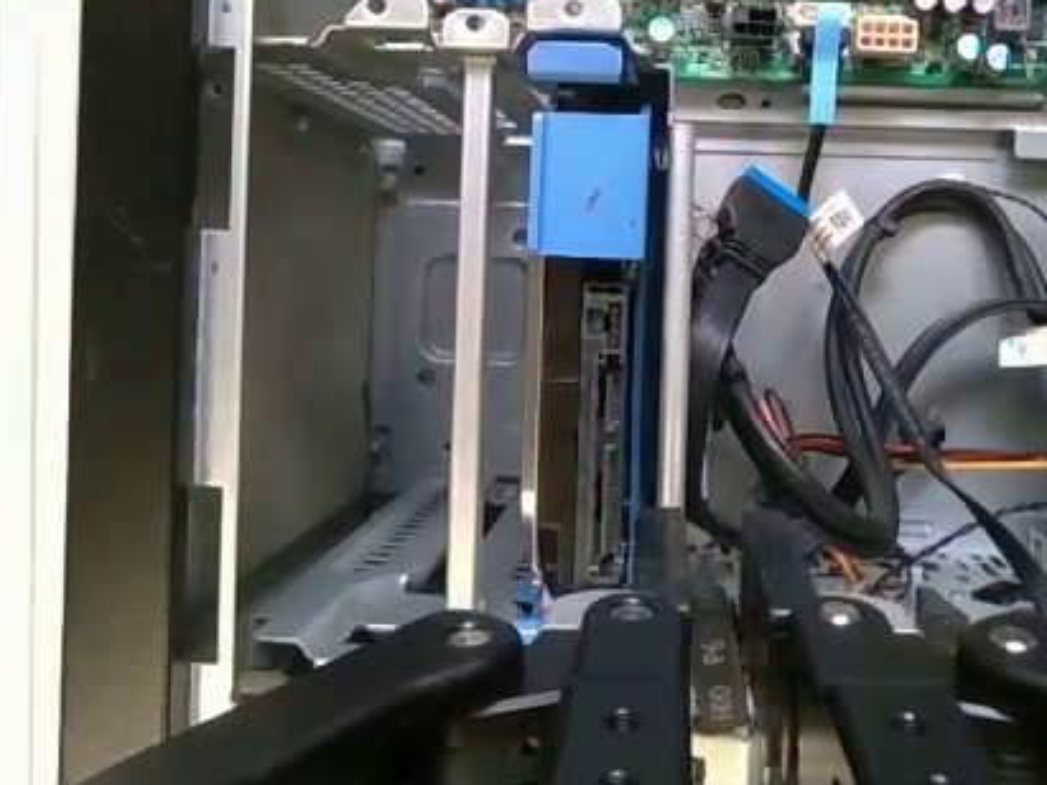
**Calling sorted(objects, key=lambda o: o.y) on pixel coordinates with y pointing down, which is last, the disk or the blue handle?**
the disk

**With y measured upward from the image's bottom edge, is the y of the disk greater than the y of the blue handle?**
no

